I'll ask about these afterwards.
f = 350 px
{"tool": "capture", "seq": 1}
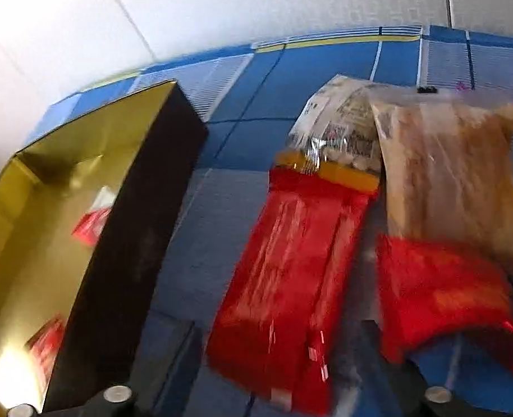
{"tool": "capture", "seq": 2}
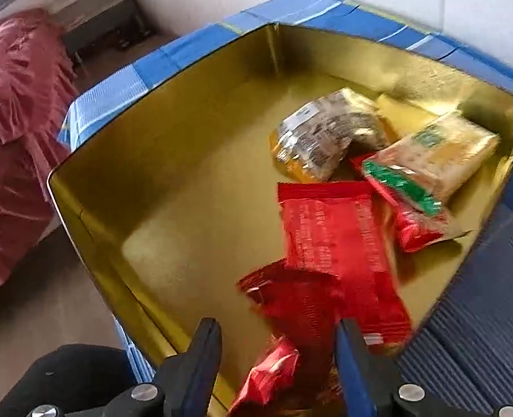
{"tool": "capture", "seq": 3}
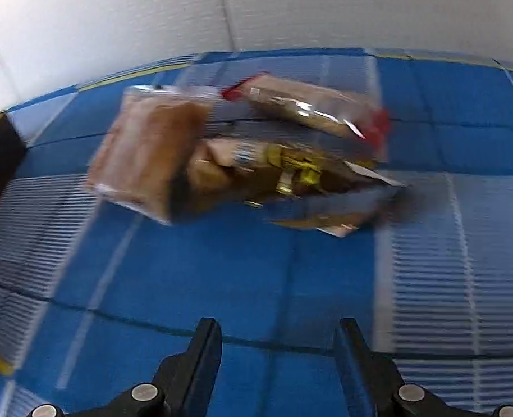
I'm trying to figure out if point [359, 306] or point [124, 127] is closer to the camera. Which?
point [359, 306]
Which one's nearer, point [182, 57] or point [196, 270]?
point [196, 270]
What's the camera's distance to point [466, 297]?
12.3 cm
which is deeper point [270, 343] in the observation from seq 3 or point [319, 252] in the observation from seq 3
point [319, 252] in the observation from seq 3
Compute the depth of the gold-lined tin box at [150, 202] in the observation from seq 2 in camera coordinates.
27.7 cm
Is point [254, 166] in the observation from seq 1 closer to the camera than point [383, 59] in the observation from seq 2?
yes
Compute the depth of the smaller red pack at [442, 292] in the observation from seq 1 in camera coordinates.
9.8 cm
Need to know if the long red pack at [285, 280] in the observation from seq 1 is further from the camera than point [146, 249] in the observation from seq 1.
no
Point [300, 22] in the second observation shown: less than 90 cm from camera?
yes
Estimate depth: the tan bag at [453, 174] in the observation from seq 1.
11.8 cm
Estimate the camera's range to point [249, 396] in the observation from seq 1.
13.2 cm
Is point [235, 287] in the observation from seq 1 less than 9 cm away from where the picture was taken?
no
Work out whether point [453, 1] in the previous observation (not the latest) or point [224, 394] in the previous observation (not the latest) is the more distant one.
point [453, 1] in the previous observation (not the latest)
